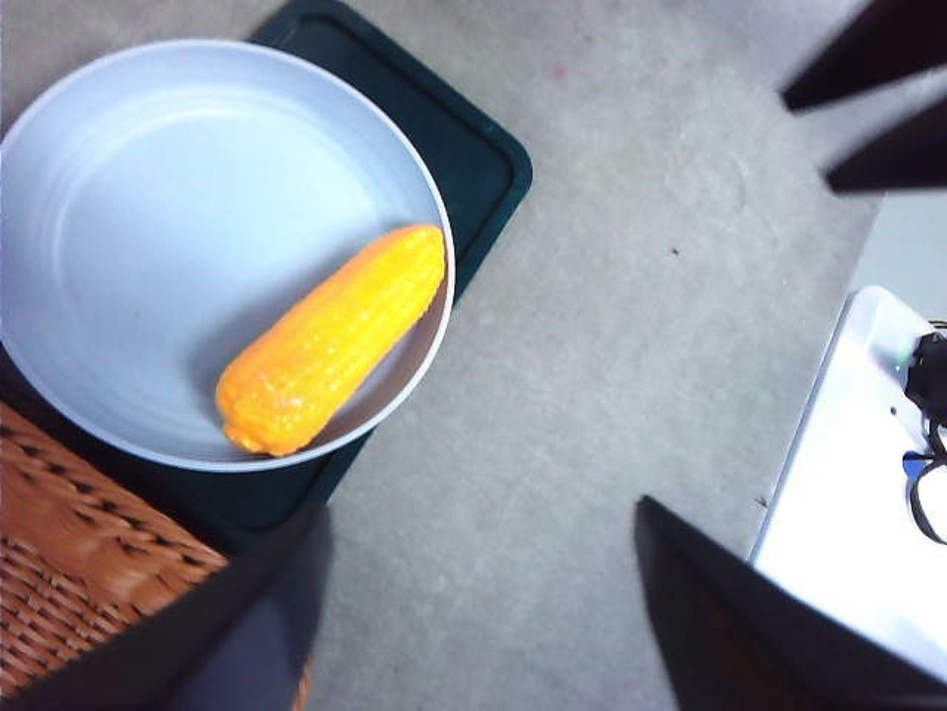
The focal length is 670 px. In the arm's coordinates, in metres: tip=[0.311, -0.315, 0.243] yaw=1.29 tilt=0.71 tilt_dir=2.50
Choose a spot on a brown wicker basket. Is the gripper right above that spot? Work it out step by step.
Brown wicker basket: pixel (93, 562)
Where the gripper would land: (359, 547)
Offset right in the image ≈ -0.103 m
Offset up in the image ≈ -0.006 m
Image right, in the arm's axes = (cos(yaw), sin(yaw)) = (cos(1.29), sin(1.29)) = (0.277, 0.961)
Image up, in the arm's axes = (-sin(yaw), cos(yaw)) = (-0.961, 0.277)
Move = offset right · image right + offset up · image up = -0.103 · (0.277, 0.961) + (-0.006) · (-0.961, 0.277) = (-0.023, -0.101) m
Goal = tip + move = (0.311, -0.315) + (-0.023, -0.101) = (0.288, -0.416) m
Length of the move = √((-0.023)² + (-0.101)²) = 0.104 m
Lined up (within 0.02 m)? 0.104 ≥ 0.02, so no
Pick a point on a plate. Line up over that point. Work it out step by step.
Plate: pixel (193, 181)
Where the gripper would land: (359, 547)
Offset right in the image ≈ -0.090 m
Offset up in the image ≈ 0.171 m
Image right, in the arm's axes = (cos(yaw), sin(yaw)) = (cos(1.29), sin(1.29)) = (0.277, 0.961)
Image up, in the arm's axes = (-sin(yaw), cos(yaw)) = (-0.961, 0.277)
Move = offset right · image right + offset up · image up = -0.090 · (0.277, 0.961) + 0.171 · (-0.961, 0.277) = (-0.189, -0.039) m
Goal = tip + move = (0.311, -0.315) + (-0.189, -0.039) = (0.122, -0.354) m
Length of the move = √((-0.189)² + (-0.039)²) = 0.193 m
Lined up before the move (within 0.02 m)? 0.193 ≥ 0.02, so no
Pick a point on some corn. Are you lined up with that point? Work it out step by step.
Corn: pixel (298, 374)
Where the gripper would land: (359, 547)
Offset right in the image ≈ -0.035 m
Offset up in the image ≈ 0.069 m
Image right, in the arm's axes = (cos(yaw), sin(yaw)) = (cos(1.29), sin(1.29)) = (0.277, 0.961)
Image up, in the arm's axes = (-sin(yaw), cos(yaw)) = (-0.961, 0.277)
Move = offset right · image right + offset up · image up = -0.035 · (0.277, 0.961) + 0.069 · (-0.961, 0.277) = (-0.076, -0.015) m
Goal = tip + move = (0.311, -0.315) + (-0.076, -0.015) = (0.235, -0.330) m
Length of the move = √((-0.076)² + (-0.015)²) = 0.077 m
Lined up (within 0.02 m)? 0.077 ≥ 0.02, so no
